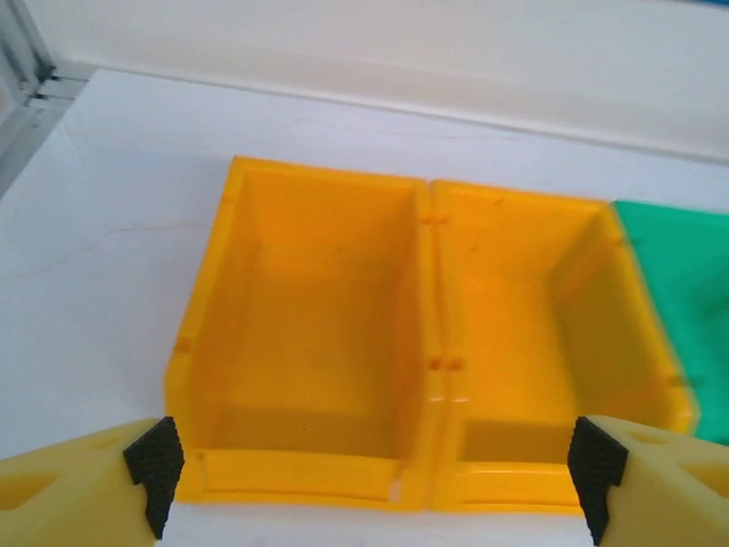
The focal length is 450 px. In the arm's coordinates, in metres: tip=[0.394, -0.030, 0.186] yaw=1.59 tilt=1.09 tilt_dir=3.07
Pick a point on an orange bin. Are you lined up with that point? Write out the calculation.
Orange bin: pixel (304, 386)
Going straight down, the gripper lands at: (319, 534)
Gap right in the image ≈ -0.014 m
Gap up in the image ≈ 0.076 m
Image right, in the arm's axes = (cos(yaw), sin(yaw)) = (cos(1.59), sin(1.59)) = (-0.019, 1.000)
Image up, in the arm's axes = (-sin(yaw), cos(yaw)) = (-1.000, -0.019)
Move = gap right × image right + gap up × image up = -0.014 × (-0.019, 1.000) + 0.076 × (-1.000, -0.019) = (-0.076, -0.015) m
New position = tip + move = (0.394, -0.030) + (-0.076, -0.015) = (0.318, -0.045) m
Distance to move = √((-0.076)² + (-0.015)²) = 0.077 m
Lined up (within 0.02 m)? 0.077 ≥ 0.02, so no
